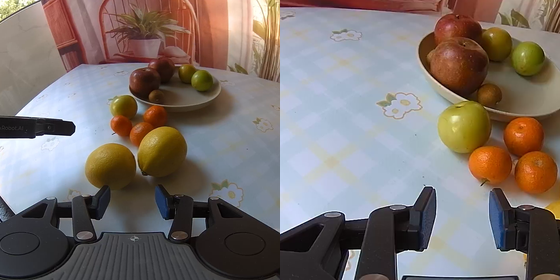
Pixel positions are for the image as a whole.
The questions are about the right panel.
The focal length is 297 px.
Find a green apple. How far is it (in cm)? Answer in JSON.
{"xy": [463, 126], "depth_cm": 24.9}
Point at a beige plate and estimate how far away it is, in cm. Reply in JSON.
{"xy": [538, 97], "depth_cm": 37.1}
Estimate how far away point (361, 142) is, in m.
0.255
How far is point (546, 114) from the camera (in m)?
0.309
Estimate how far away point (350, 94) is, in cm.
29.7
